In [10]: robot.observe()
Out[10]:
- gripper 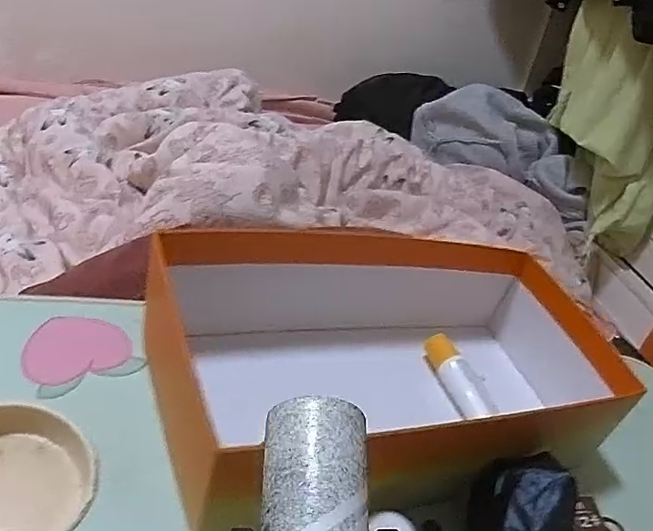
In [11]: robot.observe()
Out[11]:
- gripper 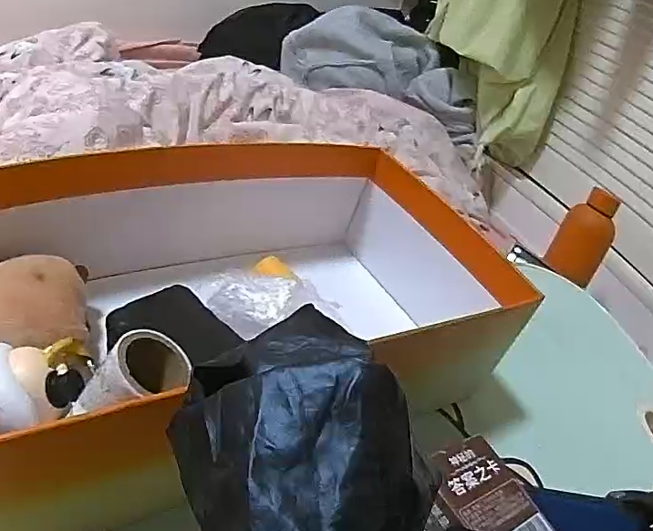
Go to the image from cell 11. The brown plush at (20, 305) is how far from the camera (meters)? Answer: About 0.181m.
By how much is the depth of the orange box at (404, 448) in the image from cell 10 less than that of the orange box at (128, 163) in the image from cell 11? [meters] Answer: 0.032m.
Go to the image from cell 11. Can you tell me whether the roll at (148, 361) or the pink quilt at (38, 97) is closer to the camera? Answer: The roll.
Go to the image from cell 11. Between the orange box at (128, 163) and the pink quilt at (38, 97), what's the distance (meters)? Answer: About 0.386m.
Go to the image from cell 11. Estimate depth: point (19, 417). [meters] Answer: About 0.141m.
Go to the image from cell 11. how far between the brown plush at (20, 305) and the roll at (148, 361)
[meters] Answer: About 0.075m.
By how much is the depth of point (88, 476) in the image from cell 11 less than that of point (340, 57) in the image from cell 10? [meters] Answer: 1.204m.
